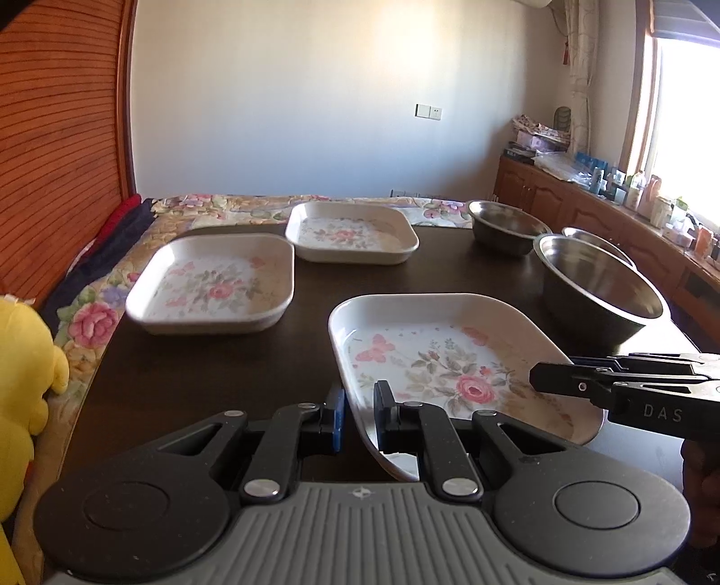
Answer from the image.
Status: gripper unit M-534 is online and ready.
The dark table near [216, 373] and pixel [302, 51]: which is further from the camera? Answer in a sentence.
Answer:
Between the dark table near [216, 373] and pixel [302, 51], the greater distance from the camera belongs to pixel [302, 51].
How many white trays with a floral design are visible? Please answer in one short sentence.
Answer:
There are three white floral trays visible.
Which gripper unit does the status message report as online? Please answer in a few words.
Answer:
Gripper unit M-534.
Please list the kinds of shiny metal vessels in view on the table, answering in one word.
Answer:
Bowls
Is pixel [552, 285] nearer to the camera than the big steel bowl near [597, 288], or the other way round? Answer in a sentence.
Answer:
Of the two, the big steel bowl near [597, 288] and pixel [552, 285], the one nearest the camera is pixel [552, 285].
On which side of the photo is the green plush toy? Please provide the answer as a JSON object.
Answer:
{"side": "left", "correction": "The plush toy is yellow, not green."}
